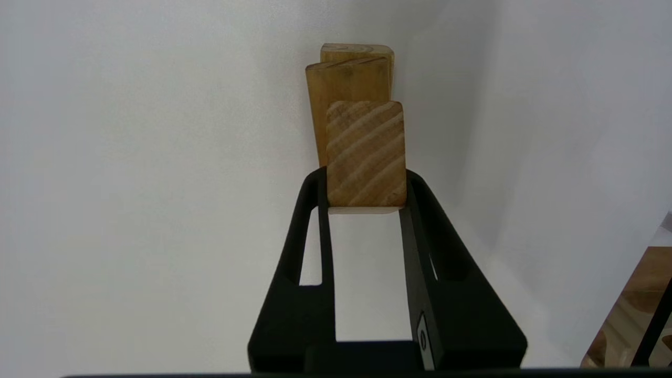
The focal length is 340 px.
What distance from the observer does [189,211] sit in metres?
0.20

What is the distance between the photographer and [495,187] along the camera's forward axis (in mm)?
188

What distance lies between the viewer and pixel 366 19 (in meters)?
0.15

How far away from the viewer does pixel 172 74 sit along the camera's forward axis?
16.3cm

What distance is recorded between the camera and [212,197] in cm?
19.6

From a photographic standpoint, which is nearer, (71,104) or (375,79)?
(375,79)

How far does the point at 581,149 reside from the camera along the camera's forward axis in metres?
0.18

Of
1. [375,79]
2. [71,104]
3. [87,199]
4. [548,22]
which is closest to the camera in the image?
[375,79]

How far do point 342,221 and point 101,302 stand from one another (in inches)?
7.54

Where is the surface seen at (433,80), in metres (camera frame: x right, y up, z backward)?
(0.044, 0.054, -0.160)

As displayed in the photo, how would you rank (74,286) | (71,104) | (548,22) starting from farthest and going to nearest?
(74,286) → (71,104) → (548,22)

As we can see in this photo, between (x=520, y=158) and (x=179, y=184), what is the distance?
0.19 m

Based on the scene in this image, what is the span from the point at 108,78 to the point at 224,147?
2.49 inches

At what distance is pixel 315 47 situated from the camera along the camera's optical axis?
0.15 meters

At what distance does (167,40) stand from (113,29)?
0.02 metres

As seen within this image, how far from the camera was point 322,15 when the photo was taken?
14.8 cm

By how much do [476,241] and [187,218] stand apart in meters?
0.18

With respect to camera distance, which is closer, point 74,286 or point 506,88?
point 506,88

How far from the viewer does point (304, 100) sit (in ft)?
0.55

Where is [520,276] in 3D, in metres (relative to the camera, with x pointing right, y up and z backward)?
(0.117, -0.054, -0.220)

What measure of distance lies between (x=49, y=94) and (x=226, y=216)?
0.11 meters

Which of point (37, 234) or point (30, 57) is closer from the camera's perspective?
point (30, 57)

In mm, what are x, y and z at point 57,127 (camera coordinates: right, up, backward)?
(-150, 35, -178)
